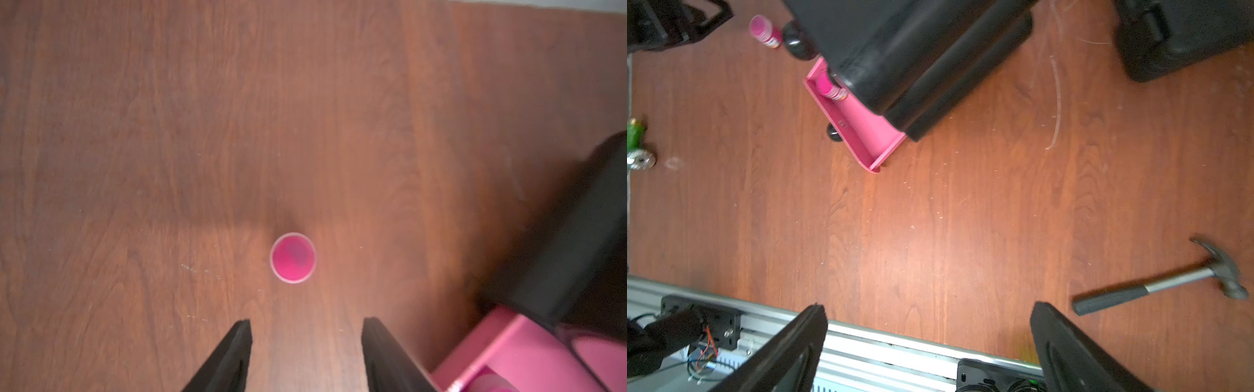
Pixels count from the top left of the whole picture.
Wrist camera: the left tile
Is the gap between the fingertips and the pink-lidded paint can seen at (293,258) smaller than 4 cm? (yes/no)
no
